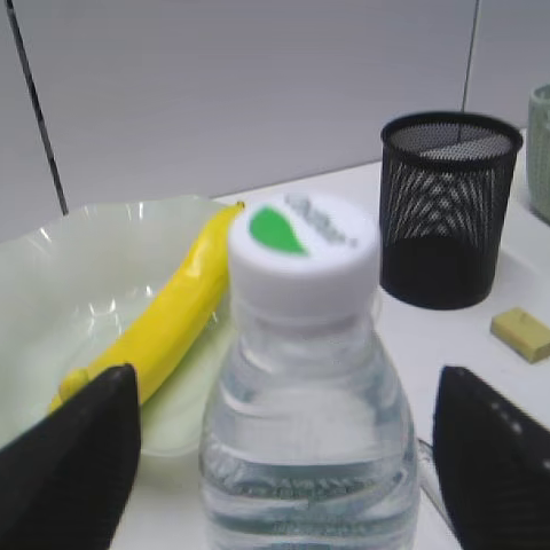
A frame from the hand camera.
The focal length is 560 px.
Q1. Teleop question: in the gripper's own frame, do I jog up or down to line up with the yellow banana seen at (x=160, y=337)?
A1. down

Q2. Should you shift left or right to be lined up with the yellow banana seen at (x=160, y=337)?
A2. left

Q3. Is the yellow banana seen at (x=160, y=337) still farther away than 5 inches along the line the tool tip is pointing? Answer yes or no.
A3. yes

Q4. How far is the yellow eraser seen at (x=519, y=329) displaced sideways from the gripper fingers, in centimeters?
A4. 13.7 centimeters right

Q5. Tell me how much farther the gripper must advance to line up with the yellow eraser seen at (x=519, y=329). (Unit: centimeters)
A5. 18.4 centimeters

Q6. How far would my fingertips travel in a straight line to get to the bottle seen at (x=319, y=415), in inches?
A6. 0.3 inches

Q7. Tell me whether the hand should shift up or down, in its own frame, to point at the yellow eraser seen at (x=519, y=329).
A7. down

